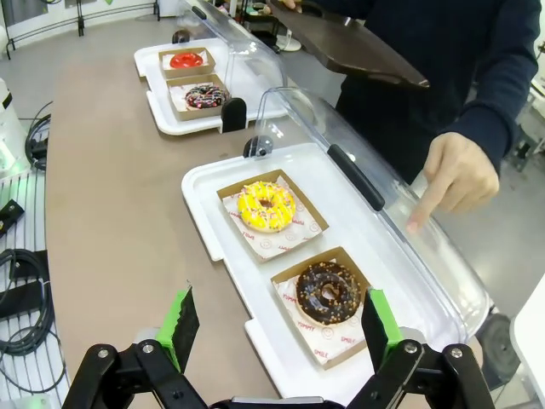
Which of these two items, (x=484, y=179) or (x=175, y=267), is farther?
(x=175, y=267)

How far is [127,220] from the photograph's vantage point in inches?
18.28

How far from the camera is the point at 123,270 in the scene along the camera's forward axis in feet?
1.35

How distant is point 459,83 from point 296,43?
3.06m

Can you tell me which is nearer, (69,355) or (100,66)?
(69,355)

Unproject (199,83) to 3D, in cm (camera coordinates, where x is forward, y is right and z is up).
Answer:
(71.3, -18.4, 31.8)

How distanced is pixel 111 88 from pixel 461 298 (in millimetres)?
854

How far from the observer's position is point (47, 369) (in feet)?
1.31

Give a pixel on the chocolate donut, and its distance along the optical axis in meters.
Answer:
(328,292), 0.430 meters

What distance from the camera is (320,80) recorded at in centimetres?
270.9

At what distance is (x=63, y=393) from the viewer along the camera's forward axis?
0.38 metres

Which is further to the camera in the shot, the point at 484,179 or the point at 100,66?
the point at 100,66

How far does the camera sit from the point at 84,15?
2594 millimetres

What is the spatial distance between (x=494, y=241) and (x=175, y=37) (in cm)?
230.5

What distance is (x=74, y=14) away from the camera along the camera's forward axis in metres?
2.52

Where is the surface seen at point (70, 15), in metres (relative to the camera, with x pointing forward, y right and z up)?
(2.507, -2.377, 2.290)

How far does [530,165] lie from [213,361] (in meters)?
3.94

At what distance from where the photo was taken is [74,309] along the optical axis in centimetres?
35.9
